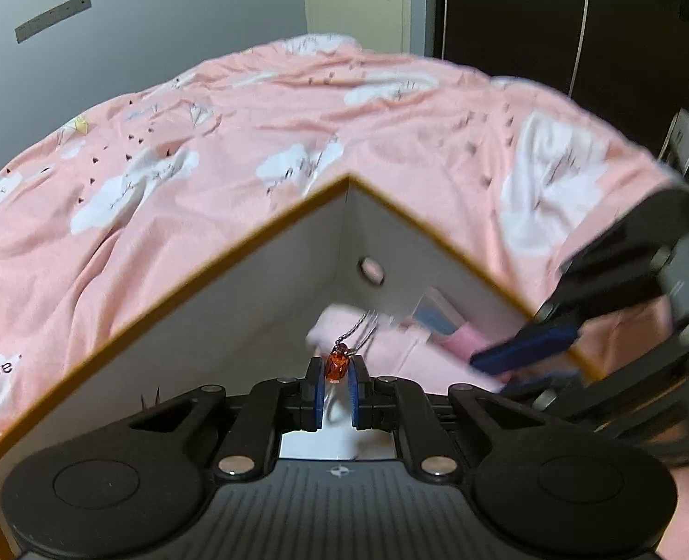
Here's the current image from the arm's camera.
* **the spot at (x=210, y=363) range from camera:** 204 millimetres
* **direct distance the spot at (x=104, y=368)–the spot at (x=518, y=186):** 338 millimetres
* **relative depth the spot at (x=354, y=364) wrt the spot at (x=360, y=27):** -1626 millimetres
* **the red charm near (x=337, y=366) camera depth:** 141 millimetres
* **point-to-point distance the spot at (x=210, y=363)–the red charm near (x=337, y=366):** 105 millimetres
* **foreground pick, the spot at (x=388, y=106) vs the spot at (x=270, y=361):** The spot at (x=270, y=361)
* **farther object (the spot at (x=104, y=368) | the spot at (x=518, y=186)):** The spot at (x=518, y=186)
